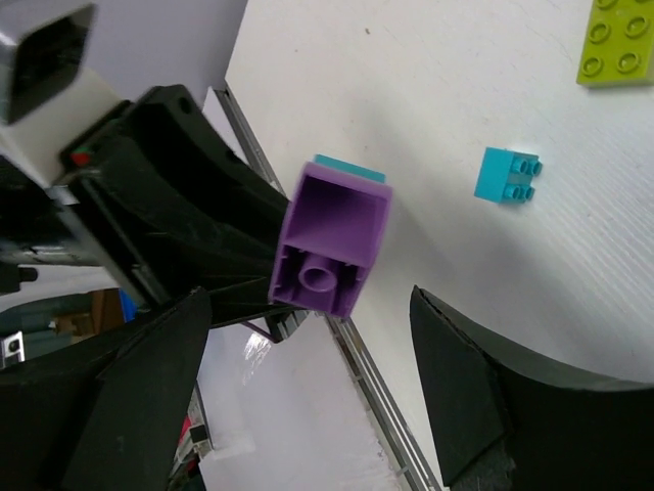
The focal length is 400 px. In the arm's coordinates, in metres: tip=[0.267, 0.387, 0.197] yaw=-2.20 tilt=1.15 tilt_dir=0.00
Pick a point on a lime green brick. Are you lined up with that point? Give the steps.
Lime green brick: at (619, 42)
Where the gripper would land if lowered vertically: (319, 295)
Error right in the picture ≈ 0.047 m
Error up in the picture ≈ 0.119 m
Picture right, in the arm's axes = (cos(yaw), sin(yaw)) = (cos(-2.20), sin(-2.20)) = (-0.589, -0.808)
Picture up, in the arm's axes = (-sin(yaw), cos(yaw)) = (0.808, -0.589)
Move = error right × picture right + error up × picture up = 0.047 × (-0.589, -0.808) + 0.119 × (0.808, -0.589) = (0.068, -0.108) m
Goal = tip + move = (0.267, 0.387) + (0.068, -0.108) = (0.335, 0.279) m
Distance to move = √(0.068² + (-0.108)²) = 0.128 m
Lined up (within 0.02 m)? 0.128 ≥ 0.02, so no
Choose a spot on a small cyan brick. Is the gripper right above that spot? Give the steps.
Small cyan brick: at (509, 176)
Where the gripper would land if lowered vertically: (319, 295)
Error right in the picture ≈ -0.006 m (measured parallel to the ground, though from here the point appears right of the landing spot)
Error up in the picture ≈ 0.057 m
Picture right, in the arm's axes = (cos(yaw), sin(yaw)) = (cos(-2.20), sin(-2.20)) = (-0.589, -0.808)
Picture up, in the arm's axes = (-sin(yaw), cos(yaw)) = (0.808, -0.589)
Move = error right × picture right + error up × picture up = -0.006 × (-0.589, -0.808) + 0.057 × (0.808, -0.589) = (0.050, -0.029) m
Goal = tip + move = (0.267, 0.387) + (0.050, -0.029) = (0.317, 0.358) m
Distance to move = √(0.050² + (-0.029)²) = 0.058 m
Lined up (within 0.02 m)? 0.058 ≥ 0.02, so no
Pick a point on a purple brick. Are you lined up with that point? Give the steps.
Purple brick: at (331, 241)
Where the gripper would land if lowered vertically: (319, 295)
Error right in the picture ≈ 0.016 m
Error up in the picture ≈ 0.021 m
Picture right, in the arm's axes = (cos(yaw), sin(yaw)) = (cos(-2.20), sin(-2.20)) = (-0.589, -0.808)
Picture up, in the arm's axes = (-sin(yaw), cos(yaw)) = (0.808, -0.589)
Move = error right × picture right + error up × picture up = 0.016 × (-0.589, -0.808) + 0.021 × (0.808, -0.589) = (0.008, -0.025) m
Goal = tip + move = (0.267, 0.387) + (0.008, -0.025) = (0.275, 0.362) m
Distance to move = √(0.008² + (-0.025)²) = 0.026 m
Lined up (within 0.02 m)? 0.026 ≥ 0.02, so no
